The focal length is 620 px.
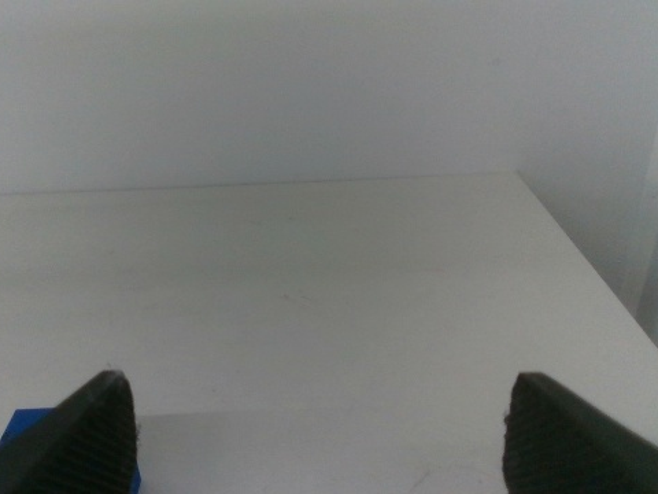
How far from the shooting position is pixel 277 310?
45.7 cm

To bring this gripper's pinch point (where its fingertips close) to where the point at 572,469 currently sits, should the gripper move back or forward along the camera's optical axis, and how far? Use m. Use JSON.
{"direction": "back", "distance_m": 0.024}

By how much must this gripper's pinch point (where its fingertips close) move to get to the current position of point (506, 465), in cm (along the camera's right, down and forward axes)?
(3.5, 1.0, 0.1)

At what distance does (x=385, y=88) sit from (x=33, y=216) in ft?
1.221

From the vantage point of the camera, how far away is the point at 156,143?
636 mm

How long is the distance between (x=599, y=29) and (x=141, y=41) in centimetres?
43.8

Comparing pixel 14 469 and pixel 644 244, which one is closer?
pixel 14 469

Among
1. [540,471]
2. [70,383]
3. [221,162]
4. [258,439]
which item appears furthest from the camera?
[221,162]

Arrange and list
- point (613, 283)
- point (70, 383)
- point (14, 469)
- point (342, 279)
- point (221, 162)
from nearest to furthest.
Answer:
point (14, 469), point (70, 383), point (342, 279), point (221, 162), point (613, 283)

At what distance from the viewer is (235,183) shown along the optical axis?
66.3 cm

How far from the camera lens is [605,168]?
0.684 metres

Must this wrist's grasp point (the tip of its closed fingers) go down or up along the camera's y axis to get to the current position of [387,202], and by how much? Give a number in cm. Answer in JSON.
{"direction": "up", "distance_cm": 7.6}

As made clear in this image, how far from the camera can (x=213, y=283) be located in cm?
49.0

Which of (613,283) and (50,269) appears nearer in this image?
(50,269)

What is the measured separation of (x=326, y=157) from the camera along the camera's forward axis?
0.657 metres

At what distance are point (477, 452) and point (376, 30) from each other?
0.408 m

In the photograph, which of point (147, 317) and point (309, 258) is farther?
point (309, 258)

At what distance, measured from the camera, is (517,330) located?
0.441 metres

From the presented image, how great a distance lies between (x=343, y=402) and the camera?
374 millimetres

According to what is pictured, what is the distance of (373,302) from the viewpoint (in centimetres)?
46.7

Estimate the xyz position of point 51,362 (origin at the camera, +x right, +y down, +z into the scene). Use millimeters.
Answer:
(-184, 77, 403)

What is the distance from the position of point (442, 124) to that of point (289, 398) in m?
0.375

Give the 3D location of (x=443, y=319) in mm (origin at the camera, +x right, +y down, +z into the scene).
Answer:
(82, 52, 451)

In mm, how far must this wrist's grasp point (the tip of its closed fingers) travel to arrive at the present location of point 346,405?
262

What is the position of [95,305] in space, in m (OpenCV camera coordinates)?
(-0.177, 0.044, 0.462)

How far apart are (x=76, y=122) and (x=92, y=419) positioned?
23.22 inches

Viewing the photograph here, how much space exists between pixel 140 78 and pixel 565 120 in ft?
1.416
